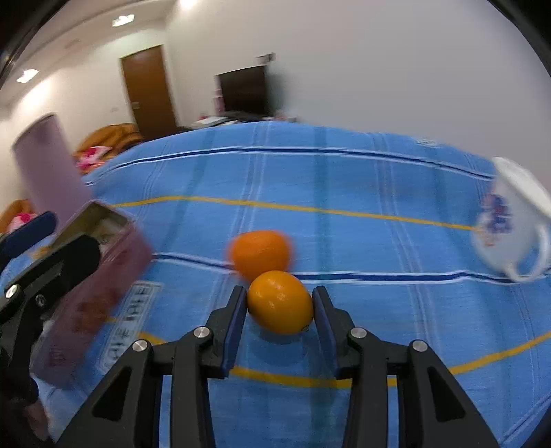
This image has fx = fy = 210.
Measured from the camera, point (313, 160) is 236mm away.
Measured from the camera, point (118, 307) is 147mm away.
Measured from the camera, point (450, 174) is 196mm away.
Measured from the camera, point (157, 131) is 3253mm away.
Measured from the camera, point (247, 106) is 1586mm away.
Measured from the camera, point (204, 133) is 278mm away.
